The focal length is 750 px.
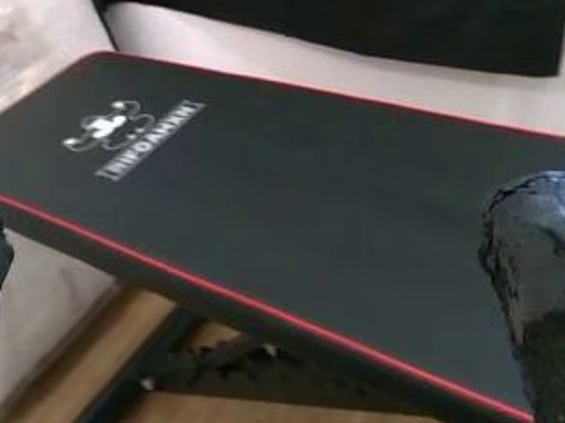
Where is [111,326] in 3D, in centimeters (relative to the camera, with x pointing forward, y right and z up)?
(109.5, -25.1, -16.8)

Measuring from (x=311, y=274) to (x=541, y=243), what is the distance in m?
0.449

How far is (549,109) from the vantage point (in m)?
0.907

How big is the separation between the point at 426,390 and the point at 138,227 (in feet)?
0.840

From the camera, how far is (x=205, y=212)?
1.982ft

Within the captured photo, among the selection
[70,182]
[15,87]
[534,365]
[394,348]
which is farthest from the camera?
[15,87]

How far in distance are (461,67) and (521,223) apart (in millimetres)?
812

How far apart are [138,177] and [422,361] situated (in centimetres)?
29.8

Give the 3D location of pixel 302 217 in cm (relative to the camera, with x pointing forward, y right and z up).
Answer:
(58.6, 1.4, -0.4)

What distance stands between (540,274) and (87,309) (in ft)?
3.327

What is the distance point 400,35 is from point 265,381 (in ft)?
1.376

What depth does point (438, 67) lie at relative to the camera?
923 millimetres

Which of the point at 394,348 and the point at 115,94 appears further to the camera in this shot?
the point at 115,94

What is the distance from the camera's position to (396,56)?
90.0 centimetres

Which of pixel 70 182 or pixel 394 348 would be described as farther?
pixel 70 182

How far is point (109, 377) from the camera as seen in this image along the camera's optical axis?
40.72 inches

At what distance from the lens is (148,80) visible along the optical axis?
0.777 metres

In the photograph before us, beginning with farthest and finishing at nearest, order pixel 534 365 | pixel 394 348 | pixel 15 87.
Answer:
pixel 15 87, pixel 394 348, pixel 534 365

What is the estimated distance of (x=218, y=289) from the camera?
0.540 meters

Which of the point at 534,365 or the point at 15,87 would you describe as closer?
the point at 534,365

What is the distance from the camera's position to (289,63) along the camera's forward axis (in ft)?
3.335

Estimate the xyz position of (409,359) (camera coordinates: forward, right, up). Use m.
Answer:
(0.477, 0.074, -0.087)

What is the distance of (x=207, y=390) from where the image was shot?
0.905 m
